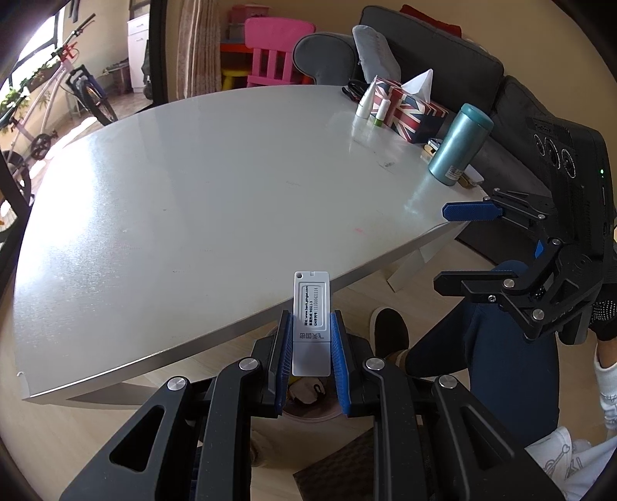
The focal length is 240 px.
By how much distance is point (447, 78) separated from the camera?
2.491 ft

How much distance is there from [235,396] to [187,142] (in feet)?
1.257

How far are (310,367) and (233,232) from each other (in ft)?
0.558

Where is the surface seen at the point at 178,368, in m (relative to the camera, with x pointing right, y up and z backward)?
(-0.357, -0.289, -0.519)

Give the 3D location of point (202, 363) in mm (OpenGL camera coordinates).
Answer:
(-290, -272, -544)

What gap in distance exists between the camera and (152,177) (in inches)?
10.16

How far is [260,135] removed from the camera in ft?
1.127

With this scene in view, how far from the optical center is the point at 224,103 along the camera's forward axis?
403mm

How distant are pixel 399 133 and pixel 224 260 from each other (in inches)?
18.20

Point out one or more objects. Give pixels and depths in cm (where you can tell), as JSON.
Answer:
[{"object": "small grey USB-style stick", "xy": [312, 315], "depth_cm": 12.0}, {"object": "bin", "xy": [308, 414]}]

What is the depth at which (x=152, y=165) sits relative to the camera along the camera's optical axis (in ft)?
0.891

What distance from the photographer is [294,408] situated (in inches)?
19.21

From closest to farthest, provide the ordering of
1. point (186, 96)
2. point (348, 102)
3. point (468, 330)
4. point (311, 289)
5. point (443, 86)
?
1. point (311, 289)
2. point (468, 330)
3. point (348, 102)
4. point (443, 86)
5. point (186, 96)

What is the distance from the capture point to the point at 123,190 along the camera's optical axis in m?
0.239

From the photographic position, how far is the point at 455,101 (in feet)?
2.767

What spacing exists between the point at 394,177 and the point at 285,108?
27.4 cm

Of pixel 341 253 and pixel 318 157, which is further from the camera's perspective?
pixel 318 157

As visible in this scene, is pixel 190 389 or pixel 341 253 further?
pixel 341 253
